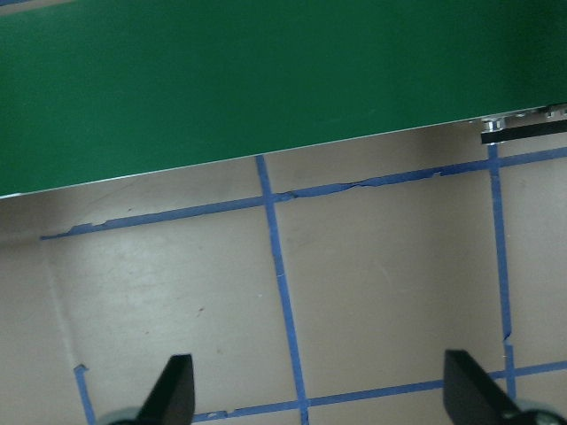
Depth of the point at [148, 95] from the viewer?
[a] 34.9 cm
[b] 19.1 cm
[a]
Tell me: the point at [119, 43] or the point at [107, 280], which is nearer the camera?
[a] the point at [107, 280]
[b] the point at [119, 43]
[b]
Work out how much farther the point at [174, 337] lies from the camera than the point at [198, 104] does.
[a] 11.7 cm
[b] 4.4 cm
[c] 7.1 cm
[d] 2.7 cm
[a]
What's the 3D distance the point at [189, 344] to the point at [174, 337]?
1.8 cm
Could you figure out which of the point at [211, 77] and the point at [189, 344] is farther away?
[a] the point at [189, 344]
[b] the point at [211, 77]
[a]
